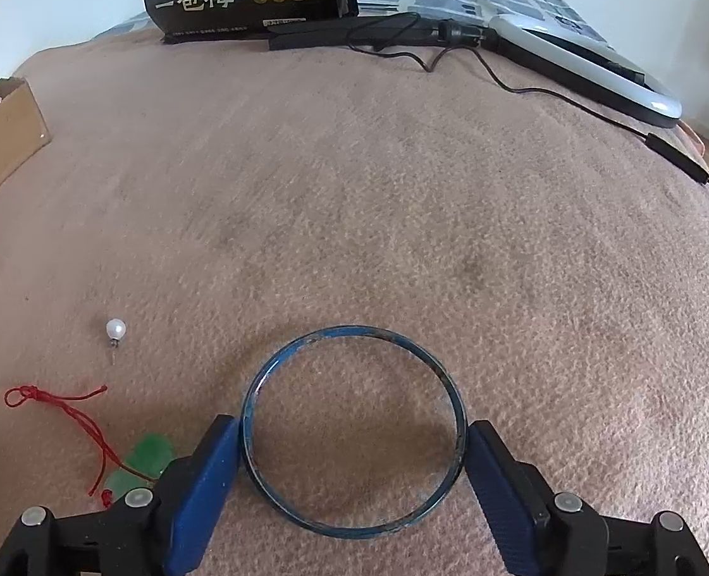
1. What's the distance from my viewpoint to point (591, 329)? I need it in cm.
14
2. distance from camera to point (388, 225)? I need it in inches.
7
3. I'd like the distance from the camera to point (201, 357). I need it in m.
0.13
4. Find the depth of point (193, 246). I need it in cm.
17
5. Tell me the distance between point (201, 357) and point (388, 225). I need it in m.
0.10
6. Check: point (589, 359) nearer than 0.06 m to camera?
no
